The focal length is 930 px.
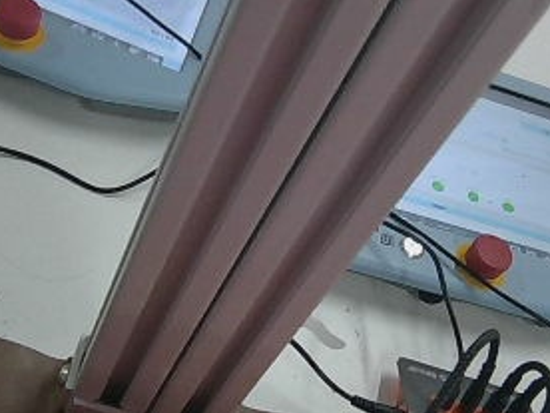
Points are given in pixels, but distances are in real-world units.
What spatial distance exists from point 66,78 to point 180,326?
0.327 meters

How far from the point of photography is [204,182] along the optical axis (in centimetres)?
25.6

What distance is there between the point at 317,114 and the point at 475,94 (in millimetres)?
38

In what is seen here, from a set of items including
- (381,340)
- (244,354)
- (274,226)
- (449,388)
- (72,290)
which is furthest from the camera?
(381,340)

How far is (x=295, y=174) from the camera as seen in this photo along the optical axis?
0.251 meters

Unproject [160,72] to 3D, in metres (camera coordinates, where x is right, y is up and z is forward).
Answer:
(-0.076, 0.088, 0.629)

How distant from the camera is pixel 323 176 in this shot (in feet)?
0.818

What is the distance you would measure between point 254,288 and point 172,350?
0.051 meters

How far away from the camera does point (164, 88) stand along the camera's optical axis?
2.038ft

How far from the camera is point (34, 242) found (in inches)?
21.83

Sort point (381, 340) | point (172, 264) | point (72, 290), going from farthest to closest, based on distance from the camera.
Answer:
point (381, 340), point (72, 290), point (172, 264)

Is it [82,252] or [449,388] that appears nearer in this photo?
[449,388]

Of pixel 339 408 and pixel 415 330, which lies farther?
pixel 415 330

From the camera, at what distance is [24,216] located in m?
0.563

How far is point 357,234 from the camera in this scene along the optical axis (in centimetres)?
26.5

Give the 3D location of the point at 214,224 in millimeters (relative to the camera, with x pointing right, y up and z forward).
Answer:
(-18, -5, 271)

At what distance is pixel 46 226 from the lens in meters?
0.564

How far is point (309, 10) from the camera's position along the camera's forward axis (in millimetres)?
214

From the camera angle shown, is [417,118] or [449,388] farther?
[449,388]

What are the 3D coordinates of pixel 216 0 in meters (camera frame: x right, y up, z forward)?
(-0.043, 0.149, 0.694)

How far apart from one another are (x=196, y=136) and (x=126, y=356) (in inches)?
4.81

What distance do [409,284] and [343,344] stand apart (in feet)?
0.199

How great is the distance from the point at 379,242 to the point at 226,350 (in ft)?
0.963
